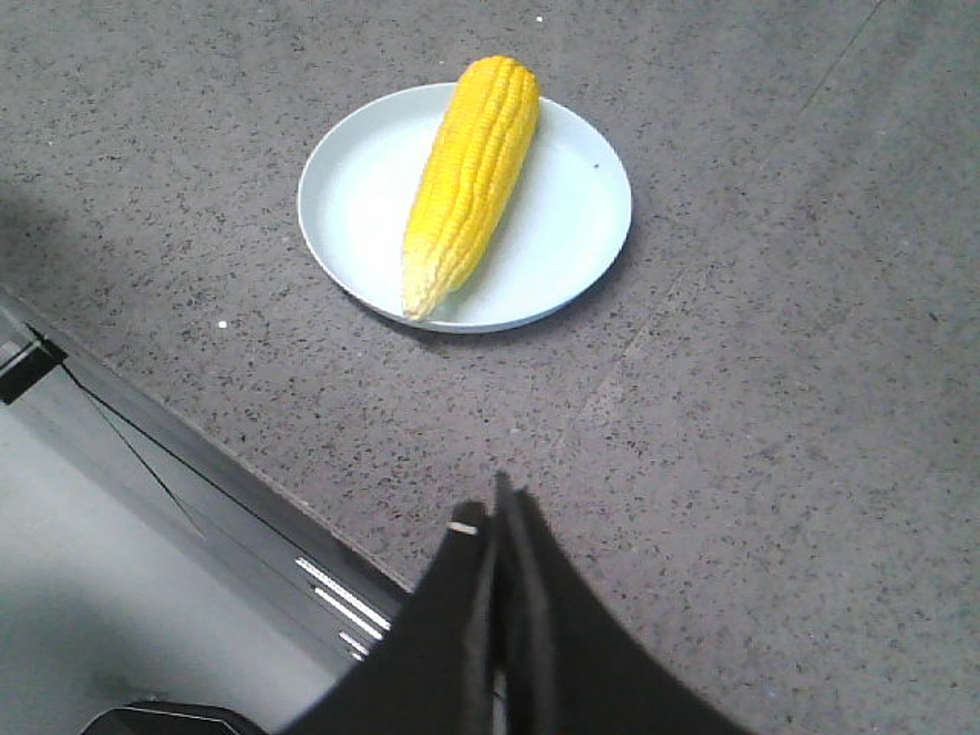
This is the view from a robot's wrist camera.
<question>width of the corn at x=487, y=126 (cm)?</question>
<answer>4.6 cm</answer>
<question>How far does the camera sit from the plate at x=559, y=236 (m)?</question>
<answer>0.424 m</answer>
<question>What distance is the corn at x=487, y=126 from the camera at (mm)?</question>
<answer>405 mm</answer>
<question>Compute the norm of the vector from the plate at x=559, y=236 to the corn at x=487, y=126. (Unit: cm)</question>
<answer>7.2 cm</answer>
